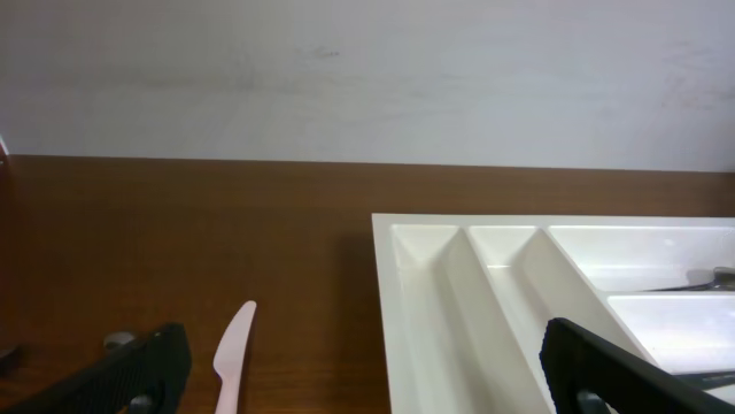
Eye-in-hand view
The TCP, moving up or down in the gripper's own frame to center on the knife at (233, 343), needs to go 6 in down.
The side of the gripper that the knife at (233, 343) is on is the left.
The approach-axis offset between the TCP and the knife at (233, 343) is 6 in.
